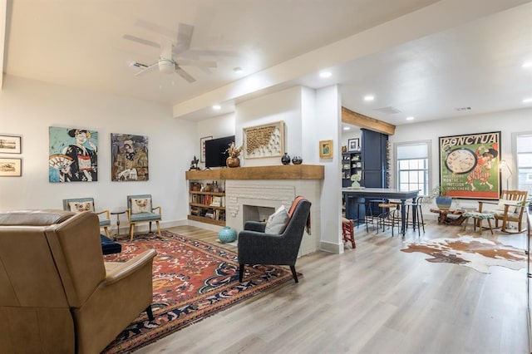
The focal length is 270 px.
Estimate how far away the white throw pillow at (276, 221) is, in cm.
313.3
